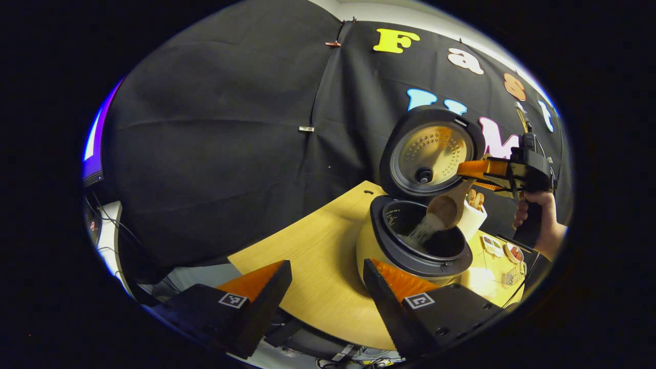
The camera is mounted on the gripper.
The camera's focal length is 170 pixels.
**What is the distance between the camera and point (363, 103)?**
31.7 in

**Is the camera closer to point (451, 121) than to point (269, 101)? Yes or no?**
yes

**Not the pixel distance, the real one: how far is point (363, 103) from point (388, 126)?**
8.3 in

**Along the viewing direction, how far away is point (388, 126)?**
30.8 in

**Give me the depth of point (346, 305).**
9.2 in

